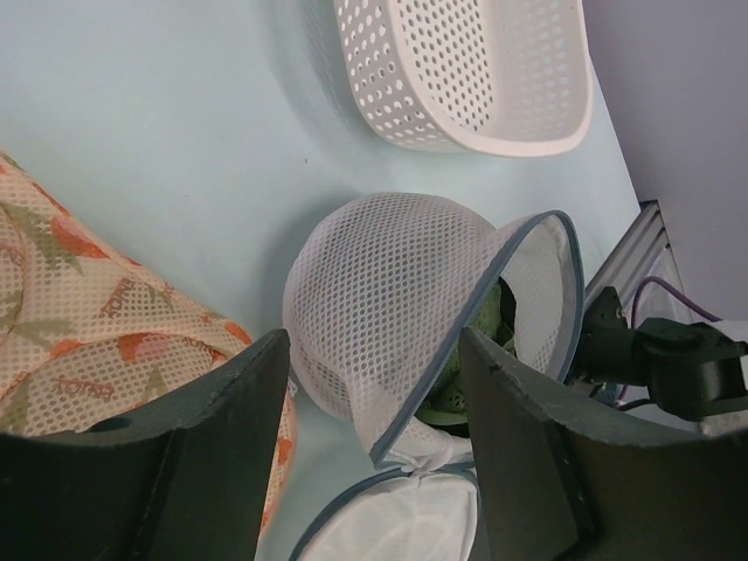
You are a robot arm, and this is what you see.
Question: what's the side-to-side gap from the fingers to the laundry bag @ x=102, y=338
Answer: left by 129 mm

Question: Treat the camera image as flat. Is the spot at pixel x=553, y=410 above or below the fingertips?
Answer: below

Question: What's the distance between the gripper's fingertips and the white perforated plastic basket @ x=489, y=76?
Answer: 396 mm

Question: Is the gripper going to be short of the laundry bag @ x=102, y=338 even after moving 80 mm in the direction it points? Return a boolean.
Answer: false

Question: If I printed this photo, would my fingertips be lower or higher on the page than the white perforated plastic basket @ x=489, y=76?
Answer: lower

